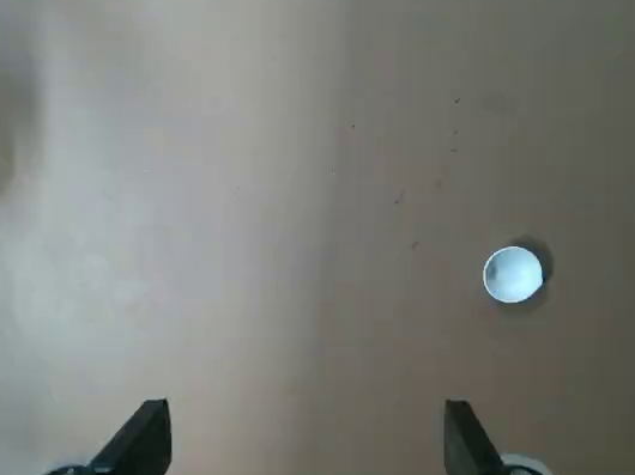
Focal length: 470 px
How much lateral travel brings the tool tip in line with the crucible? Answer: Right 21.3 cm.
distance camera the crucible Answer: 54.5 cm.
